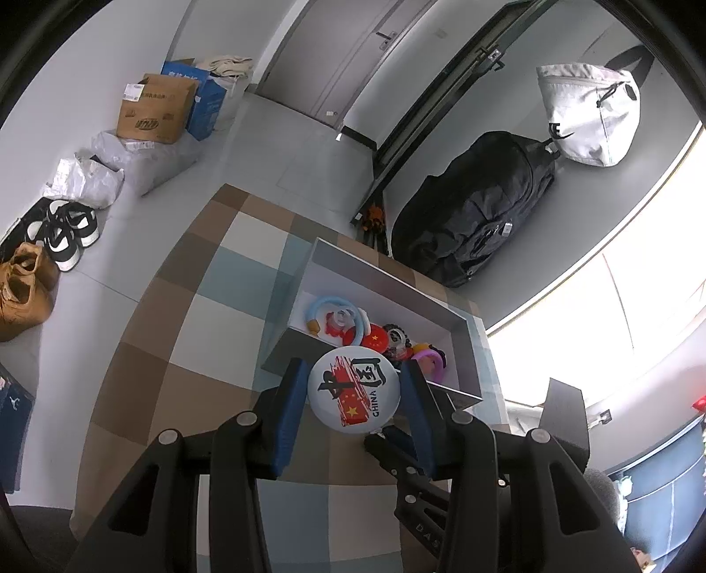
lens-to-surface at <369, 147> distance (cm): 225.8
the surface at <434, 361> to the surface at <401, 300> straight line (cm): 7.4
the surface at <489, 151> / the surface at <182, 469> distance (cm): 68.2
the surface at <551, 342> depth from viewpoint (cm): 57.4
